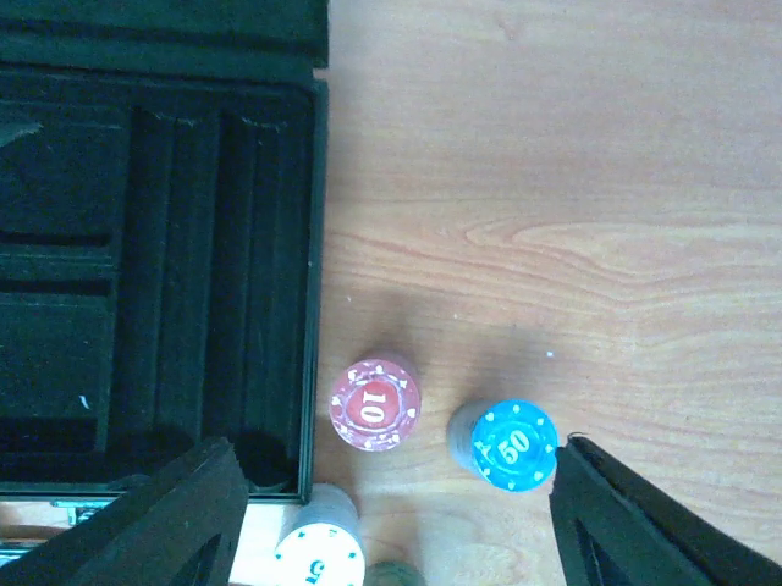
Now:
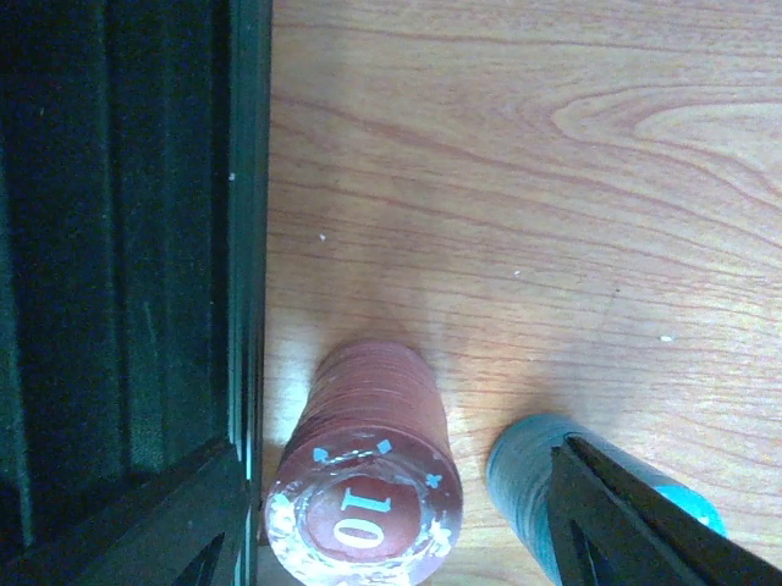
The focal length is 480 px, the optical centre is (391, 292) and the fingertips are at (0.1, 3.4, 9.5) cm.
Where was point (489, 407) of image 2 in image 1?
[446, 396]
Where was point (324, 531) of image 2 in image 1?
[356, 414]
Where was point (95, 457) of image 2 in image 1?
[228, 417]
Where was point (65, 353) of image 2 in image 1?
[219, 357]
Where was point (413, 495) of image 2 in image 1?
[395, 391]
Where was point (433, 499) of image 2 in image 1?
[400, 393]
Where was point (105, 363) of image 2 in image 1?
[237, 364]
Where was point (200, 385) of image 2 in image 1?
[286, 375]
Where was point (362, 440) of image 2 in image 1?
[368, 365]
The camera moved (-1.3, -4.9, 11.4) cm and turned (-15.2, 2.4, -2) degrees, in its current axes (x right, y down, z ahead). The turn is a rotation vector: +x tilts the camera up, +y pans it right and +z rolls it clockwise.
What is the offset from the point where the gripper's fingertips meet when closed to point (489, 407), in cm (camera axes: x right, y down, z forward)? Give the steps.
Same point in image 1: (446, 396)
Lens distortion: small
With the camera's turn undone = (446, 396) rotated by (15.2, -2.4, 2) degrees = (423, 268)
Disparity in y = 268 - 407 = -139 px
Pixels from centre = 268 - 292 = -24 px
Depth = (focal length * move down - pixels from centre * move ahead) / disparity = (480 * (-4.9) - (-24) * 11.4) / (-139) = (-2352 - (-273.6)) / (-139) = -2078.4 / (-139) = 15.0 cm
Right of the camera = (x - centre x) * depth / focal length = (489 - 391) * 15.0 / 480 = 3.1 cm
Down from the camera = (y - centre y) * depth / focal length = (407 - 292) * 15.0 / 480 = 3.6 cm
From the fingertips = (right, down, depth) - fingertips = (3.1, 3.6, 15.0) - (0.1, 3.4, 9.5) = (3.0, 0.2, 5.5) cm
Between the fingers? no
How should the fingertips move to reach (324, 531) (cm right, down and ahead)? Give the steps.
Same point in image 1: (356, 414)
Lens distortion: small
With the camera's turn undone = (356, 414) rotated by (15.2, -2.4, 2) degrees = (335, 283)
Disparity in y = 283 - 531 = -248 px
Pixels from centre = 283 - 292 = -9 px
Depth = (focal length * move down - pixels from centre * move ahead) / disparity = (480 * (-4.9) - (-9) * 11.4) / (-248) = (-2352 - (-102.6)) / (-248) = -2249.4 / (-248) = 9.1 cm
Right of the camera = (x - centre x) * depth / focal length = (324 - 391) * 9.1 / 480 = -1.3 cm
Down from the camera = (y - centre y) * depth / focal length = (531 - 292) * 9.1 / 480 = 4.5 cm
From the fingertips = (right, down, depth) - fingertips = (-1.3, 4.5, 9.1) - (0.1, 3.4, 9.5) = (-1.4, 1.1, -0.4) cm
Between the fingers? yes
